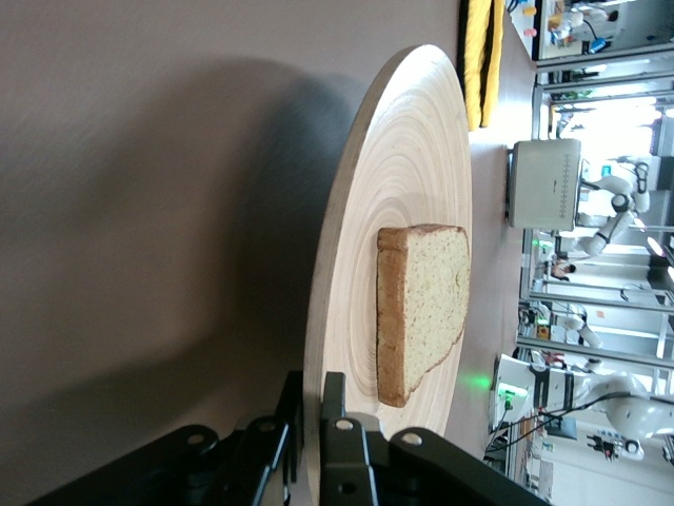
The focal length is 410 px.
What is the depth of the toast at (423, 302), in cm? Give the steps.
Actual span ≈ 10.7 cm
Opposite edges: (423, 225), (423, 377)
Span in pixels = 377 - 225 = 152 px
Depth = focal length * actual span / span in pixels = 410 * 10.7 / 152 = 28.9 cm
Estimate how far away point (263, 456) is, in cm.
10.1
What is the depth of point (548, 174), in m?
1.09
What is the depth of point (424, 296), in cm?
27.4
